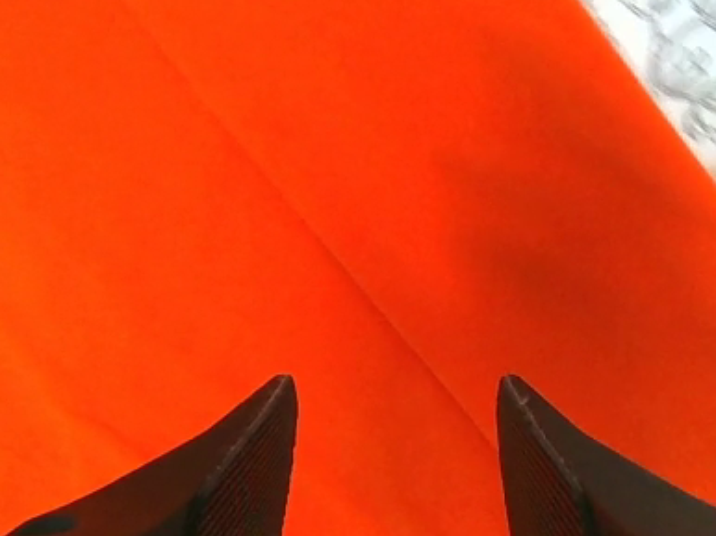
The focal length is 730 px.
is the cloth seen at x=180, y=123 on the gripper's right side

no

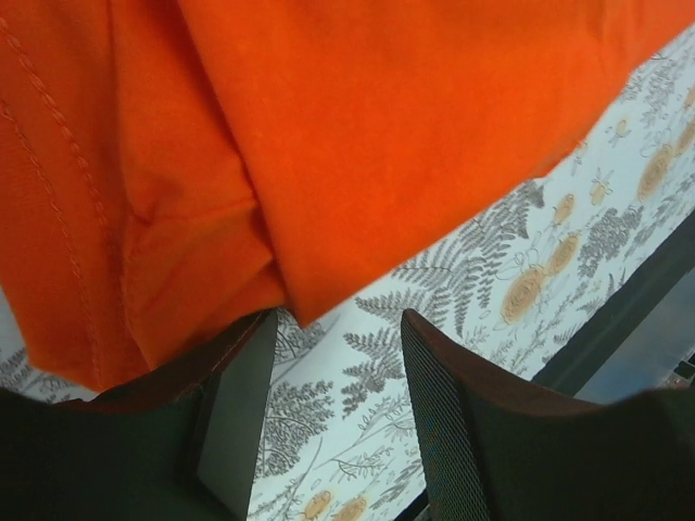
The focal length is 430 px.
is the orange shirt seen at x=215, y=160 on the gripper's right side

no

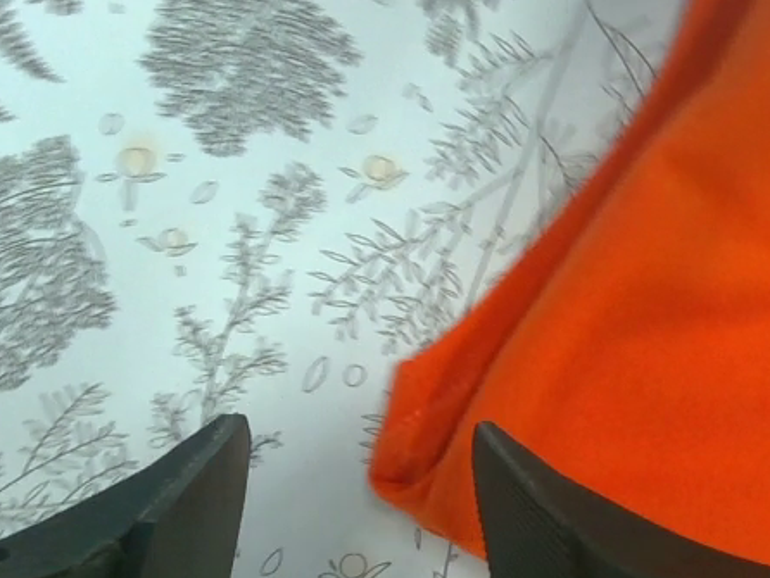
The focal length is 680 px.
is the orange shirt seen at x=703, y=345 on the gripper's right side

yes

